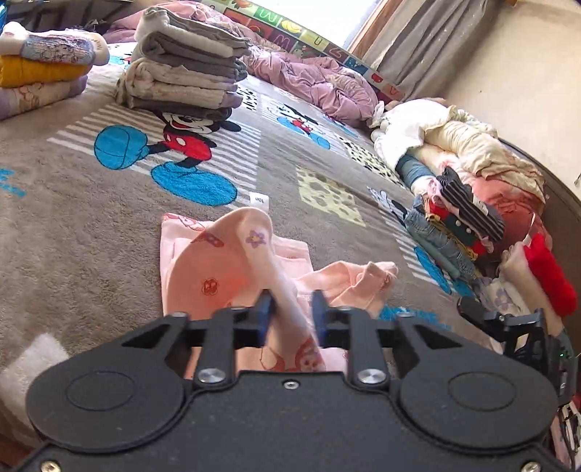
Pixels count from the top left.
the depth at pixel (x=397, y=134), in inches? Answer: 43.6 in.
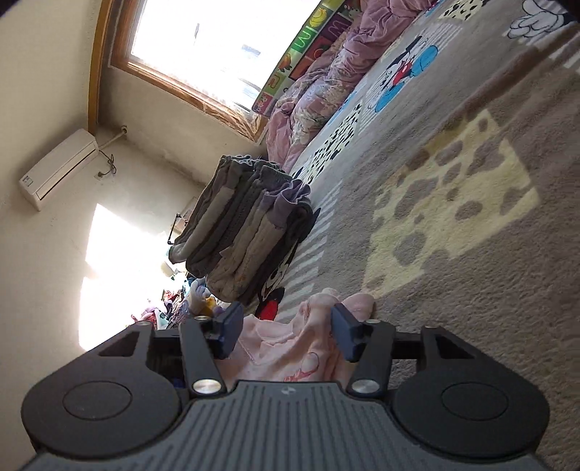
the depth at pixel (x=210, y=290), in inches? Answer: 19.3 in.
